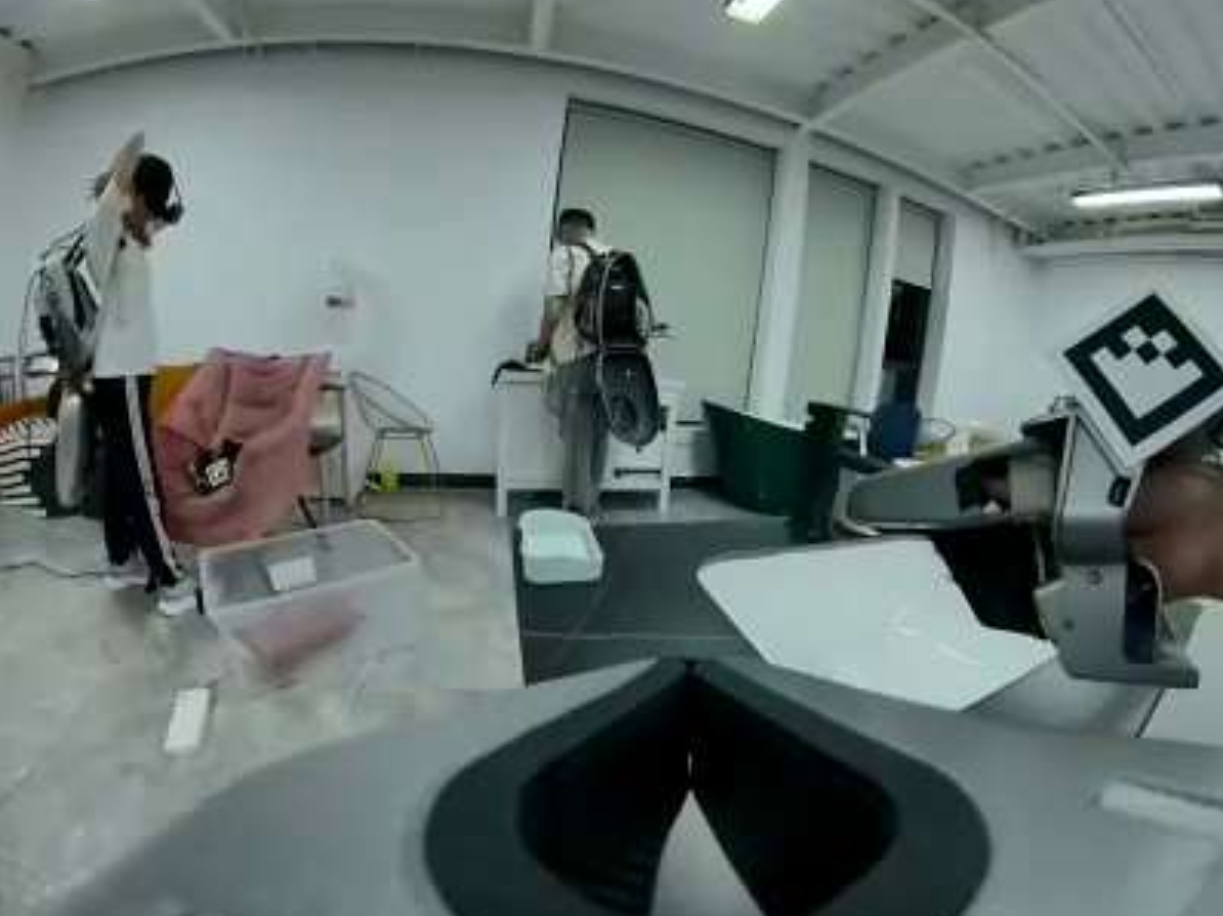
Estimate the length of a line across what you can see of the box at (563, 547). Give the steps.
Actual span ~ 8.0 cm
Opposite edges: (520, 547), (600, 547)
Span in the image = 600 - 520 = 80 px
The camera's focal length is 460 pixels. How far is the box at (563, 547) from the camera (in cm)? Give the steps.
Distance from the camera = focal length * actual span / span in the image = 460 * 8.0 / 80 = 46.0 cm
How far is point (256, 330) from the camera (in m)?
2.09
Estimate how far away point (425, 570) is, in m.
1.76
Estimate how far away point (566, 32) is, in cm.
221.1
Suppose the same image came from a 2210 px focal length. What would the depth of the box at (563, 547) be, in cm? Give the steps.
Distance from the camera = focal length * actual span / span in the image = 2210 * 8.0 / 80 = 221.0 cm
